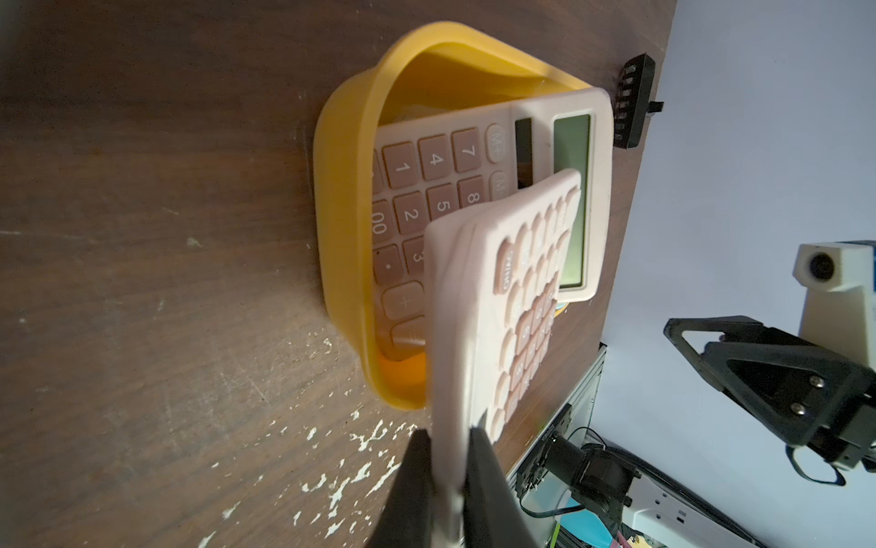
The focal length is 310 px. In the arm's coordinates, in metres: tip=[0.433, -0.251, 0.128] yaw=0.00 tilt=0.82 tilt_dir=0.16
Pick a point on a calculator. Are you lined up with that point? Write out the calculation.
Calculator: pixel (454, 160)
Where the gripper would land if lowered straight down: (291, 319)
Error right in the image ~ 0.063 m
Error up in the image ~ 0.076 m
Image right, in the arm's axes = (cos(yaw), sin(yaw)) = (cos(0.00), sin(0.00)) = (1.000, 0.000)
Image up, in the arm's axes = (-sin(yaw), cos(yaw)) = (0.000, 1.000)
Move = error right * image right + error up * image up = 0.063 * (1.000, 0.000) + 0.076 * (0.000, 1.000) = (0.063, 0.076) m
New position = tip + move = (0.433, -0.251) + (0.063, 0.076) = (0.496, -0.175) m
Length of the move = sqrt(0.063**2 + 0.076**2) = 0.099 m
Lined up (within 0.02 m)? 0.099 >= 0.02, so no
